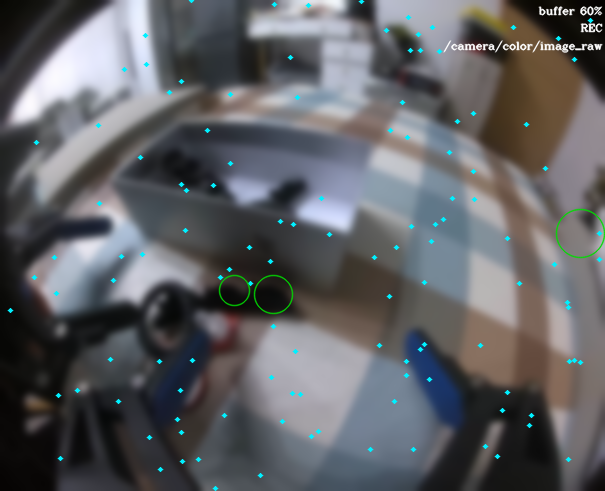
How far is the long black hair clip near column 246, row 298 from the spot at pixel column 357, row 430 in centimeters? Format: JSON {"answer_cm": 10.3}
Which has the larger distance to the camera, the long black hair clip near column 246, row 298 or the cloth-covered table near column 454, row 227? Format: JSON {"answer": "cloth-covered table"}
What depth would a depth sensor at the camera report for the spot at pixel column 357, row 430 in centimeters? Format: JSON {"answer_cm": 10.5}
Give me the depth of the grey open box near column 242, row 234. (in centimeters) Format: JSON {"answer_cm": 12.4}
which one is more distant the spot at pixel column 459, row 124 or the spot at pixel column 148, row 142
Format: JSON {"answer": "spot at pixel column 459, row 124"}
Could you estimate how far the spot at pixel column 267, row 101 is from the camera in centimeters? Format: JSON {"answer_cm": 36.5}
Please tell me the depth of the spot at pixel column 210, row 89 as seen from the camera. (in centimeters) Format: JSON {"answer_cm": 155.9}
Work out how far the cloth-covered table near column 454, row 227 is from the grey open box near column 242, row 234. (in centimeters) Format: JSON {"answer_cm": 19.7}
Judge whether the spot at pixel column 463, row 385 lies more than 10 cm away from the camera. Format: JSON {"answer": false}
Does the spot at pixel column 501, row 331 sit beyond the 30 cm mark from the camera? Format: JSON {"answer": false}
